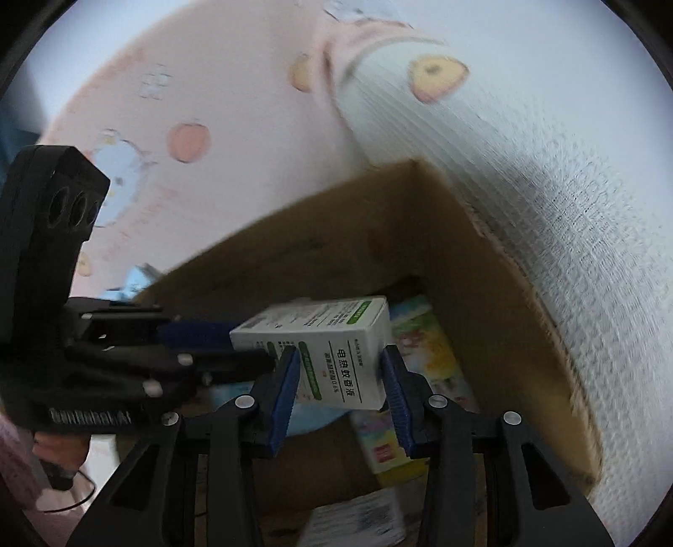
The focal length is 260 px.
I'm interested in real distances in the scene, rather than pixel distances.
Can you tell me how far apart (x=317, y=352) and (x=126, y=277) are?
1.695 feet

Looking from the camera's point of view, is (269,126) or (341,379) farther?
(269,126)

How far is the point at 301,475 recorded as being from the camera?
202mm

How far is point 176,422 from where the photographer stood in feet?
0.204

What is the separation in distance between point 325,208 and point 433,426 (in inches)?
5.23

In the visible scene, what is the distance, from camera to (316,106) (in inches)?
11.83

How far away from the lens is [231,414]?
0.224ft

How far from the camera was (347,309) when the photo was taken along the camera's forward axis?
0.134 meters

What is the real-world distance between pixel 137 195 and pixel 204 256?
1.071ft

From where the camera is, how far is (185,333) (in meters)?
0.129

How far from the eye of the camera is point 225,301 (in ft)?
0.633

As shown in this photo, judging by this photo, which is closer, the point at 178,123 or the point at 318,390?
the point at 318,390

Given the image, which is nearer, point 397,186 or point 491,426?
point 491,426

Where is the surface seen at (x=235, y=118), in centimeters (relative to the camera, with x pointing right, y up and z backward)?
(-14.3, 23.6, -29.4)

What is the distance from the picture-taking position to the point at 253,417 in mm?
71

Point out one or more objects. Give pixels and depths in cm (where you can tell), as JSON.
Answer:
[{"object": "white ribbed blanket", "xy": [588, 210]}, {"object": "pink patterned bed cover", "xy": [210, 105], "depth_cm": 27.2}, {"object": "open cardboard carton", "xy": [336, 234]}]

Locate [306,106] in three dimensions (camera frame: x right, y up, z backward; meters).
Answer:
(-0.041, 0.248, -0.299)

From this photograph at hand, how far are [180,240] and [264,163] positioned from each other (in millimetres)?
206
